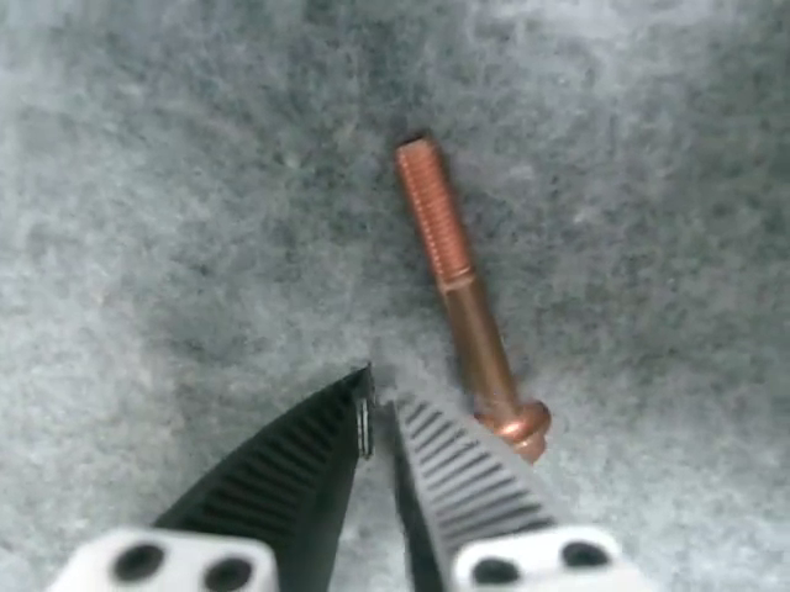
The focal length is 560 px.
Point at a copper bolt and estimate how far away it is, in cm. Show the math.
Pixel: (463, 297)
Edge pixels: (400, 146), (531, 460)
Size in pixels = sqrt((531 - 400)^2 + (460 - 146)^2) = 340 px
Actual size: about 8.5 cm
Distance = focal length * actual size / size in pixels = 560 * 8.5 / 340 = 14.0 cm
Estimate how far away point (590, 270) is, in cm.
13.2
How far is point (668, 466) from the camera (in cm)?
15.3
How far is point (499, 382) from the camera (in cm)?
13.8
